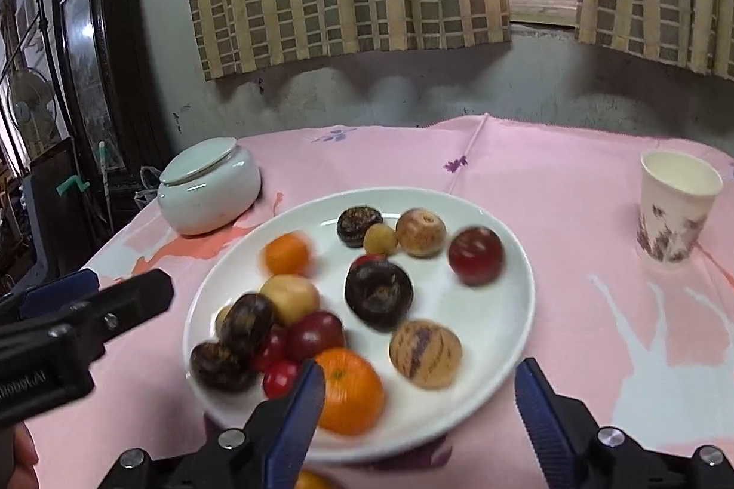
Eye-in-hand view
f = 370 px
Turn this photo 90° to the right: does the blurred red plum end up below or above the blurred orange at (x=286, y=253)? below
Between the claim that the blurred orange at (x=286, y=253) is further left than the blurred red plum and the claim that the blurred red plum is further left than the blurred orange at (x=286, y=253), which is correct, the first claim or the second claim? the first claim
